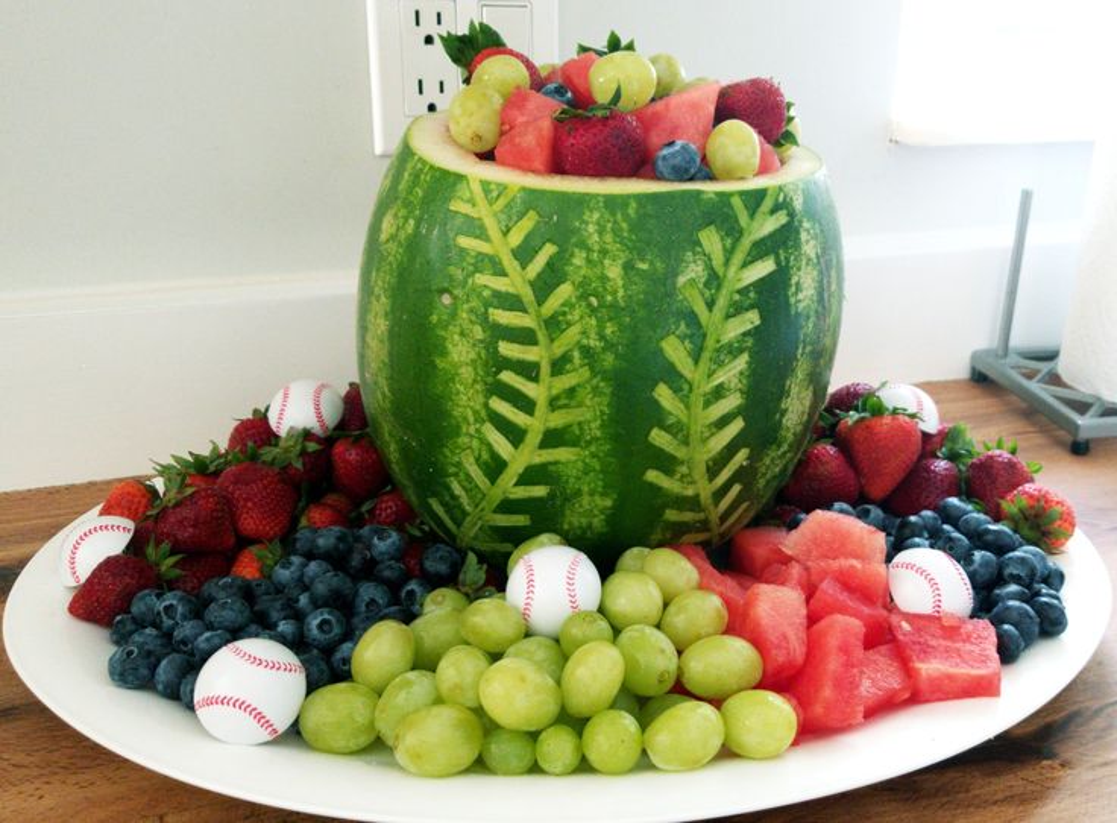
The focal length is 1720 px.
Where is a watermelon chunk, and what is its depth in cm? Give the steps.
Pixel: (832, 674)
Opposite edges: (823, 731), (840, 615)
Apparent span = sqrt((840 - 823)^2 + (731 - 615)^2) = 117 px
Actual span ≈ 4.1 cm
Depth = focal length * actual span / apparent span = 1720 * 4.1 / 117 = 60.3 cm
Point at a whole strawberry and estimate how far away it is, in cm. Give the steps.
Pixel: (598, 143)
Opposite edges: (554, 140), (644, 149)
Apparent span = sqrt((644 - 554)^2 + (149 - 140)^2) = 90 px
Actual span ≈ 3.3 cm
Depth = focal length * actual span / apparent span = 1720 * 3.3 / 90 = 63.1 cm
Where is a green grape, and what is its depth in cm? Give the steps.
Pixel: (439, 740)
Opposite edges: (393, 752), (483, 729)
Apparent span = sqrt((483 - 393)^2 + (752 - 729)^2) = 93 px
Actual span ≈ 3.0 cm
Depth = focal length * actual span / apparent span = 1720 * 3.0 / 93 = 55.5 cm
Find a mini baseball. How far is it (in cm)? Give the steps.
Pixel: (249, 691)
Opposite edges: (199, 720), (298, 661)
Apparent span = sqrt((298 - 199)^2 + (720 - 661)^2) = 115 px
Actual span ≈ 3.9 cm
Depth = focal length * actual span / apparent span = 1720 * 3.9 / 115 = 58.3 cm
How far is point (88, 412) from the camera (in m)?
0.819
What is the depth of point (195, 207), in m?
0.823
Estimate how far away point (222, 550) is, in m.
0.698
